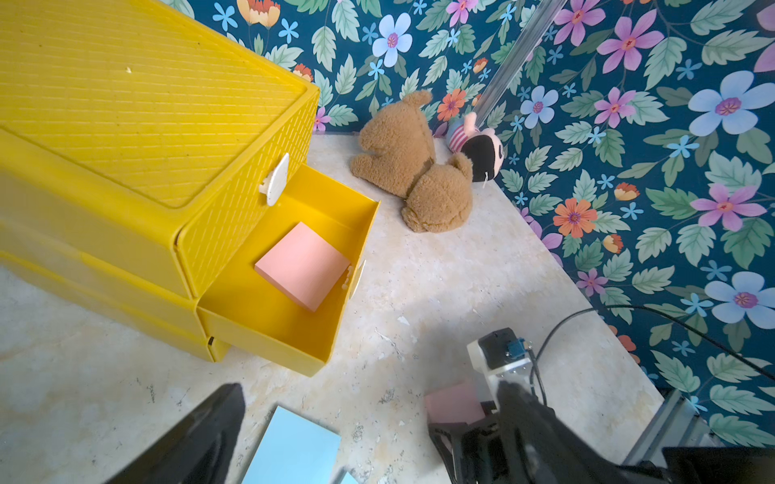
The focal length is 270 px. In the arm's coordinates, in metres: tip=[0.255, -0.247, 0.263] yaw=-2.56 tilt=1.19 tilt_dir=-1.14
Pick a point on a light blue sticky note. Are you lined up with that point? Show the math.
Light blue sticky note: at (294, 457)
Where the gripper would land if lowered straight down: (291, 453)
Offset right in the picture ~ 0.004 m
Offset up in the picture ~ -0.003 m
Picture right, in the arm's axes = (cos(yaw), sin(yaw)) = (cos(-2.56), sin(-2.56)) = (-0.836, -0.549)
Picture up, in the arm's axes = (-sin(yaw), cos(yaw)) = (0.549, -0.836)
Move = offset right * picture right + offset up * picture up = 0.004 * (-0.836, -0.549) + (-0.003) * (0.549, -0.836) = (-0.005, 0.000) m
New position = tip + move = (0.255, -0.247) + (-0.005, 0.000) = (0.250, -0.247) m
Length of the move = sqrt((-0.005)**2 + 0.000**2) = 0.005 m
Lined up (within 0.02 m)? 0.005 < 0.02, so yes
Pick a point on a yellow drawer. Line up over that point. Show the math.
Yellow drawer: at (151, 122)
Where the gripper would land if lowered straight down: (291, 453)
Offset right in the picture ~ -0.136 m
Offset up in the picture ~ 0.137 m
Picture right, in the arm's axes = (cos(yaw), sin(yaw)) = (cos(-2.56), sin(-2.56)) = (-0.836, -0.549)
Picture up, in the arm's axes = (-sin(yaw), cos(yaw)) = (0.549, -0.836)
Move = offset right * picture right + offset up * picture up = -0.136 * (-0.836, -0.549) + 0.137 * (0.549, -0.836) = (0.189, -0.040) m
New position = tip + move = (0.255, -0.247) + (0.189, -0.040) = (0.444, -0.287) m
Length of the move = sqrt(0.189**2 + (-0.040)**2) = 0.193 m
Lined up before moving (within 0.02 m)? 0.193 >= 0.02, so no
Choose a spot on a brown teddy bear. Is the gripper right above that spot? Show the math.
Brown teddy bear: at (399, 167)
Where the gripper would land if lowered straight down: (291, 453)
Offset right in the picture ~ 0.102 m
Offset up in the picture ~ 0.378 m
Picture right, in the arm's axes = (cos(yaw), sin(yaw)) = (cos(-2.56), sin(-2.56)) = (-0.836, -0.549)
Picture up, in the arm's axes = (-sin(yaw), cos(yaw)) = (0.549, -0.836)
Move = offset right * picture right + offset up * picture up = 0.102 * (-0.836, -0.549) + 0.378 * (0.549, -0.836) = (0.122, -0.372) m
New position = tip + move = (0.255, -0.247) + (0.122, -0.372) = (0.377, -0.619) m
Length of the move = sqrt(0.122**2 + (-0.372)**2) = 0.391 m
Lined up (within 0.02 m)? 0.391 >= 0.02, so no
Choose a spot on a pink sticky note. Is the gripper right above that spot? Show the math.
Pink sticky note: at (302, 266)
Where the gripper would land if lowered straight down: (291, 453)
Offset right in the picture ~ -0.027 m, after correcting for the viewing angle (in raw pixels, the point is right of the landing spot)
Offset up in the picture ~ 0.150 m
Picture right, in the arm's axes = (cos(yaw), sin(yaw)) = (cos(-2.56), sin(-2.56)) = (-0.836, -0.549)
Picture up, in the arm's axes = (-sin(yaw), cos(yaw)) = (0.549, -0.836)
Move = offset right * picture right + offset up * picture up = -0.027 * (-0.836, -0.549) + 0.150 * (0.549, -0.836) = (0.105, -0.111) m
New position = tip + move = (0.255, -0.247) + (0.105, -0.111) = (0.360, -0.358) m
Length of the move = sqrt(0.105**2 + (-0.111)**2) = 0.153 m
Lined up (within 0.02 m)? 0.153 >= 0.02, so no
